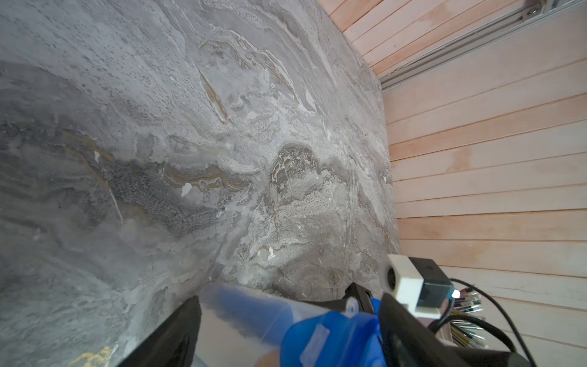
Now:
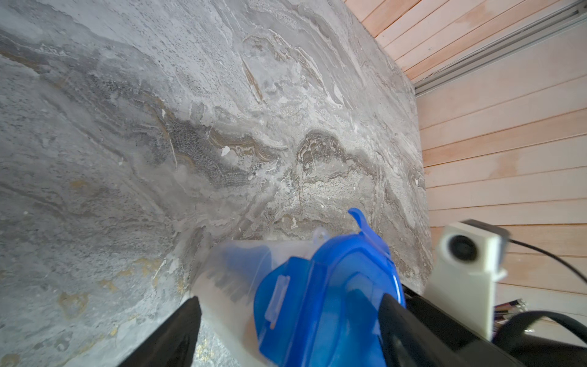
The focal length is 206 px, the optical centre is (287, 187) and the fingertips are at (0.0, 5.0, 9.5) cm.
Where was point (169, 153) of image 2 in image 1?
[111, 208]
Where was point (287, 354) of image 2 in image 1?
out of view
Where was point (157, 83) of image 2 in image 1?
[83, 116]
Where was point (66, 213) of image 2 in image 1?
out of view
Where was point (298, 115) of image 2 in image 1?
[269, 130]
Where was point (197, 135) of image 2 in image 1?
[147, 176]
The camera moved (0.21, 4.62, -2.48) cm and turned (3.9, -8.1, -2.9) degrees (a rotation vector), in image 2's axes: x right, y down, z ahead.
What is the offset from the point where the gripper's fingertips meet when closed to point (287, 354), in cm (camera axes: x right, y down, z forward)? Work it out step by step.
In image 1: out of view, so can't triangulate
Depth by eye ≈ 8.1 cm
Right of the camera ≈ 0.0 cm
Down from the camera ≈ 6.2 cm
From the fingertips = (right, down, depth) − fingertips = (0.0, 6.2, 8.1) − (0.0, 5.0, 9.5) = (0.0, 1.2, -1.4) cm
Would the fingertips close on that exact spot? yes
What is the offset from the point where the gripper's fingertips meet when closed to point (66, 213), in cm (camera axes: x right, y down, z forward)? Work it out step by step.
In image 1: out of view, so can't triangulate
Depth by eye ≈ 13.8 cm
Right of the camera ≈ -14.9 cm
Down from the camera ≈ 1.6 cm
From the fingertips = (right, down, depth) − fingertips = (-14.9, 1.6, 13.8) − (0.0, 5.0, 9.5) = (-14.9, -3.4, 4.3) cm
Would the fingertips close on that exact spot? no
